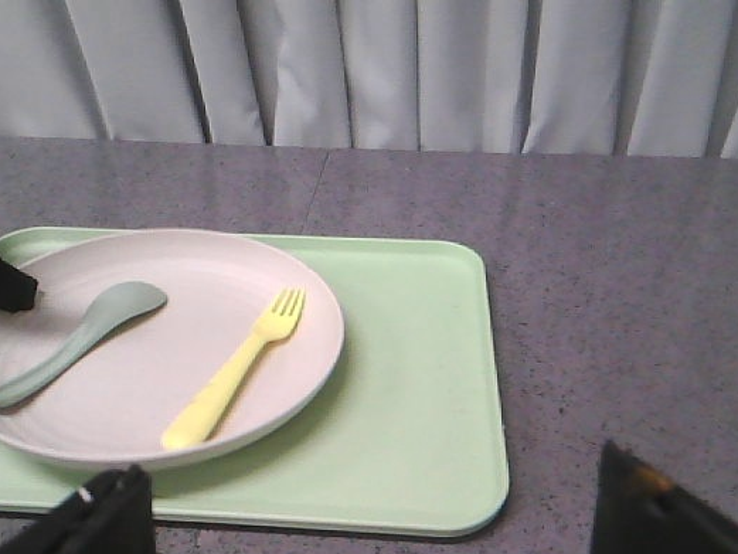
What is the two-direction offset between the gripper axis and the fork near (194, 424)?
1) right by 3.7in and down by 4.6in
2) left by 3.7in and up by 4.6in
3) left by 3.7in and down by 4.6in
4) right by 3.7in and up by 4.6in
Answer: 3)
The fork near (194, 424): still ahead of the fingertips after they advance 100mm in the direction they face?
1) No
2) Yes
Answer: 2)
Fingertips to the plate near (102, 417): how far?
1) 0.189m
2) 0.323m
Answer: 2)
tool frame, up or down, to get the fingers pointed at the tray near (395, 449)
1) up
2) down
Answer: 2)
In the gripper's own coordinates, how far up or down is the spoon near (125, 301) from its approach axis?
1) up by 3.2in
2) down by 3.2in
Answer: 2)
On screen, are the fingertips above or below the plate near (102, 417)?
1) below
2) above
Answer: 1)
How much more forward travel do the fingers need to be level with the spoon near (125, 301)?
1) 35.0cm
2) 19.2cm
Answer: 1)
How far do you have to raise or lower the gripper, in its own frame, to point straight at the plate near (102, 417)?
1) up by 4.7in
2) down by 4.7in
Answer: 2)
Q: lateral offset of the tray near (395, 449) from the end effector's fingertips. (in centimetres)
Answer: Right by 1.7cm.
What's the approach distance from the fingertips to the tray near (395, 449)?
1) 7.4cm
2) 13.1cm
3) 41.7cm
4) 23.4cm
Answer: 4)
